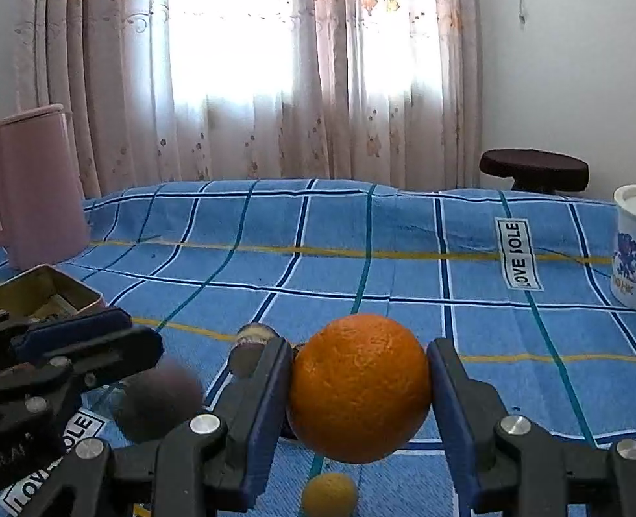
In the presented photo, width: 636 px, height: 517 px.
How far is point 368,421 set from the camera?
0.323 feet

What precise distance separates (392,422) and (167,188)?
52.9cm

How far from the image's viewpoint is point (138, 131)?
108.1cm

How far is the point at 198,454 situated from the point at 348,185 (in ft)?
1.39

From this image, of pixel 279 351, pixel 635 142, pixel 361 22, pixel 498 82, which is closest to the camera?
pixel 279 351

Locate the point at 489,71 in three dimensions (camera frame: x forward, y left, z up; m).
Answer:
(2.193, -1.088, 1.209)

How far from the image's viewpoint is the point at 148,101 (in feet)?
3.54

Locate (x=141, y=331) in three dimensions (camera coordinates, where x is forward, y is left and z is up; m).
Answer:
(0.145, 0.070, -0.029)

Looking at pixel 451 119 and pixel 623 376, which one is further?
pixel 451 119

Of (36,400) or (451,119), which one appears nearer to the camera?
(36,400)

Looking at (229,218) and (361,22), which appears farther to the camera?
(361,22)

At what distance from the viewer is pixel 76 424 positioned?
0.21 meters

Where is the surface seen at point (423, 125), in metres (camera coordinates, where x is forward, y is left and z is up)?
(2.011, -0.561, 0.718)

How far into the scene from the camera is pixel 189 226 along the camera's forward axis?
19.63 inches

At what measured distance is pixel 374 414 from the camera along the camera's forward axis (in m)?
0.10

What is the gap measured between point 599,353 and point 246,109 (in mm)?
1319

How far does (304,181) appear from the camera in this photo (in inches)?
19.46

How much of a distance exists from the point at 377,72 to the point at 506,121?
1085 millimetres

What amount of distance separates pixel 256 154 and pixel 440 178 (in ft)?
3.89

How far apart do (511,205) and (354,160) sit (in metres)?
1.37

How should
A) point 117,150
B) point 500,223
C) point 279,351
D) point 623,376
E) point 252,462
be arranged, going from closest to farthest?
point 252,462
point 279,351
point 623,376
point 500,223
point 117,150

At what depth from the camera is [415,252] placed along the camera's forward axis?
0.40m

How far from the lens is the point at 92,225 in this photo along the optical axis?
1.862ft
